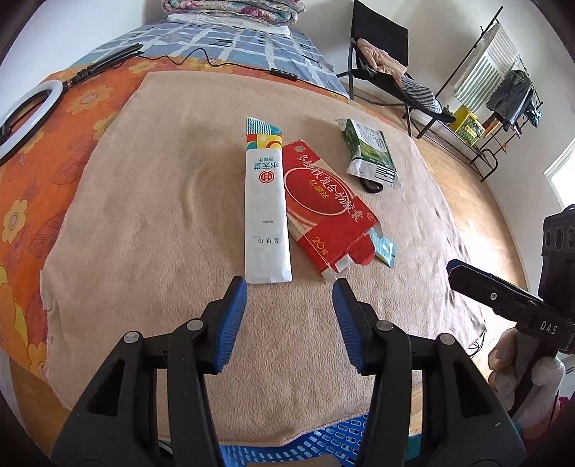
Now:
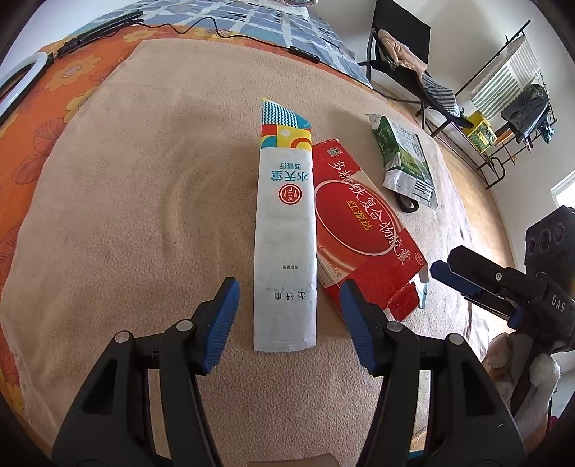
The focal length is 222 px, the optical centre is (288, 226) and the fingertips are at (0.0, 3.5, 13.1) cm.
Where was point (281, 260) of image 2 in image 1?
[262, 218]
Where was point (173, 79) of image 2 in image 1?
[179, 104]
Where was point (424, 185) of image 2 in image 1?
[385, 169]
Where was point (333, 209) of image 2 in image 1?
[298, 186]
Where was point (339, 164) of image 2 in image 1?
[303, 157]
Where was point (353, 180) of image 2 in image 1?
[313, 166]
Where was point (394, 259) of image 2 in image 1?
[348, 217]
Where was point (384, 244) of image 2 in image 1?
[339, 207]
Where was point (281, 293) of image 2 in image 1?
[263, 239]
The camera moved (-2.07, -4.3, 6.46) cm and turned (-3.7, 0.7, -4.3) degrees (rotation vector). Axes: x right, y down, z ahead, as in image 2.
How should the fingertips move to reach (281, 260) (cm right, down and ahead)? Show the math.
In image 1: (262, 218)
Lens distortion: small
Corrected for the turn = (262, 218) rotated by (3.7, -0.7, 4.3) degrees = (260, 202)
Parallax in y = 202 - 260 = -58 px
Pixels from centre = 202 - 226 = -24 px
Depth = (focal length × move down - pixels from centre × move ahead) / parallax = (222 × (-4.3) - (-24) × 6.46) / (-58) = (-954.6 - (-155.04)) / (-58) = -799.56 / (-58) = 13.8 cm
Right of the camera = (x - centre x) × depth / focal length = (281 - 288) × 13.8 / 222 = -0.4 cm
Down from the camera = (y - centre y) × depth / focal length = (260 - 226) × 13.8 / 222 = 2.1 cm
From the fingertips = (right, down, depth) - fingertips = (-0.4, 2.1, 13.8) - (0.0, 3.5, 13.1) = (-0.4, -1.4, 0.7) cm
Between the fingers? maybe
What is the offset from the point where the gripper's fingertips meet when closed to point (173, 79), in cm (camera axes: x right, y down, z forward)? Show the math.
In image 1: (179, 104)
Lens distortion: too large to triangulate
Estimated depth ≈ 18.3 cm
Right of the camera ≈ -12.9 cm
Down from the camera ≈ -16.5 cm
From the fingertips = (right, down, depth) - fingertips = (-12.9, -16.5, 18.3) - (0.0, 3.5, 13.1) = (-12.9, -20.0, 5.2) cm
Between the fingers? no
